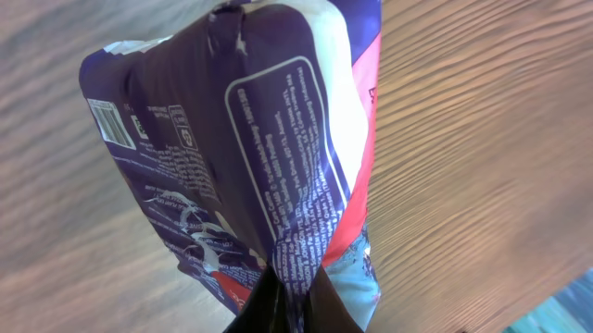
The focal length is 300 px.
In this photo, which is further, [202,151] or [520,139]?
[520,139]

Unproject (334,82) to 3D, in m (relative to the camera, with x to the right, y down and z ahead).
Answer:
(0.010, -0.020, 0.071)

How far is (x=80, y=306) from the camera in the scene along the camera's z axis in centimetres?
21.3

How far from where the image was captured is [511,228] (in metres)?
0.359

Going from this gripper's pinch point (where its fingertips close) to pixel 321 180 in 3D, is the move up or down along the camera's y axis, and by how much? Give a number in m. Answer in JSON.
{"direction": "up", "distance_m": 0.031}

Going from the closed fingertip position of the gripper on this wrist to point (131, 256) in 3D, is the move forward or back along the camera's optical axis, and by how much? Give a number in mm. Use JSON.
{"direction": "forward", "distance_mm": 118}

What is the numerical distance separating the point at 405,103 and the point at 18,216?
0.278 meters

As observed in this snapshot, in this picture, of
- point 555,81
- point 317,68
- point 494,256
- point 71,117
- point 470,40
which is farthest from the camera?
point 494,256

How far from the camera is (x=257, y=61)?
0.213ft

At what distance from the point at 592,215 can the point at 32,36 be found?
61.9 cm

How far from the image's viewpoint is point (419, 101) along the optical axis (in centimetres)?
24.9

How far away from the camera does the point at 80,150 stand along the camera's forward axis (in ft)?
0.586

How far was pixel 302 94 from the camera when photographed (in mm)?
68

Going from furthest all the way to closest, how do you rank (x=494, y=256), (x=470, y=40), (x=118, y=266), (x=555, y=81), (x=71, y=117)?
(x=494, y=256) → (x=555, y=81) → (x=470, y=40) → (x=118, y=266) → (x=71, y=117)

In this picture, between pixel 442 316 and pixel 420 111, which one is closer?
pixel 420 111

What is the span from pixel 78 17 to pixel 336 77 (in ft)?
0.530

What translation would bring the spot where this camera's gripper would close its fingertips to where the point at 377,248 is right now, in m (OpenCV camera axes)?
(0.082, 0.046, 0.198)

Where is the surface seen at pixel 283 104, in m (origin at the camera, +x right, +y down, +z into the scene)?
(-0.002, -0.014, 0.068)

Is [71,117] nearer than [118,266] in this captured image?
Yes

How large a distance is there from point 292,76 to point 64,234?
205 mm

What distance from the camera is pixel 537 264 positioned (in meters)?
0.410

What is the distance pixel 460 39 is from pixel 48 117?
0.959 feet

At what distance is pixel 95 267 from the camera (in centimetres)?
20.7

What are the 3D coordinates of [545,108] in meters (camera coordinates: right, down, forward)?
(0.257, -0.058, 0.304)

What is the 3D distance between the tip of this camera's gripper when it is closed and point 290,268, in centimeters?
2.2

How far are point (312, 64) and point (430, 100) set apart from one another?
8.60 inches

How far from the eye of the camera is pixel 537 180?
0.343 m
